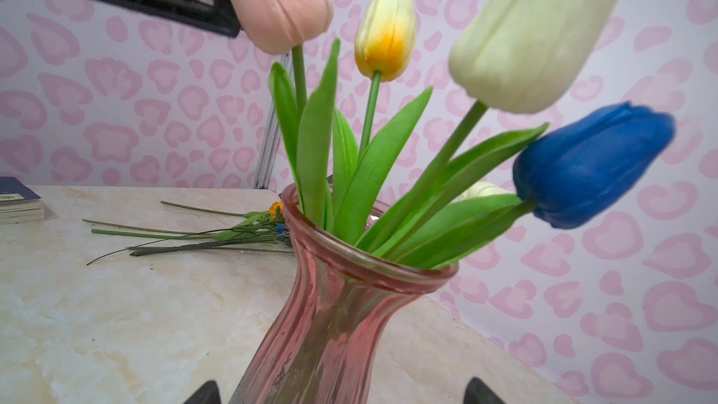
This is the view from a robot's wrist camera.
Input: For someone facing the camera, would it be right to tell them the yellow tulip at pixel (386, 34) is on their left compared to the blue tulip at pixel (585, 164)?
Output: No.
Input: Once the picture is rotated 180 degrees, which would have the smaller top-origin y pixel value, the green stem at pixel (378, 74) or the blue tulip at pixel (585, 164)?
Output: The blue tulip.
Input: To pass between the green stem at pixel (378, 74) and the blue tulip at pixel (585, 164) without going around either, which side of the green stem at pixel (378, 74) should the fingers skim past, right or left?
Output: Right.
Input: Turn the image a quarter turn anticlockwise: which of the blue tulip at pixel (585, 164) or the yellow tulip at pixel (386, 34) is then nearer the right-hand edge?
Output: The blue tulip.
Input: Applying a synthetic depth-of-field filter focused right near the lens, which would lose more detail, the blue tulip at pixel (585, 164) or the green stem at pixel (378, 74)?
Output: The green stem.
